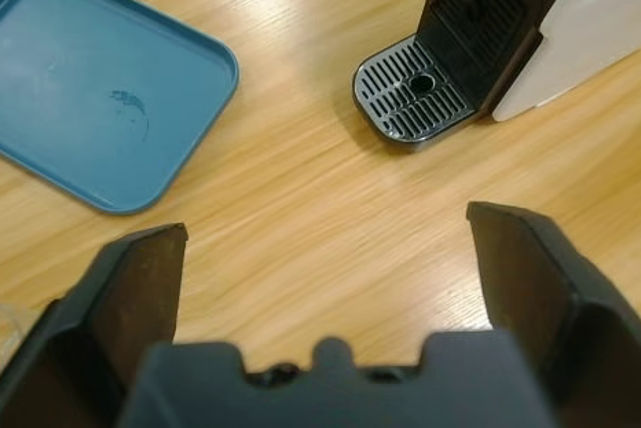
- open gripper how much for the black drip grille located at <405, 92>? Use mm. Reply in plain English.
- My estimate is 69 millimetres.
- Estimate depth: the black drip grille located at <405, 92>. Use mm. Reply in plain English.
- Close to 321 millimetres.
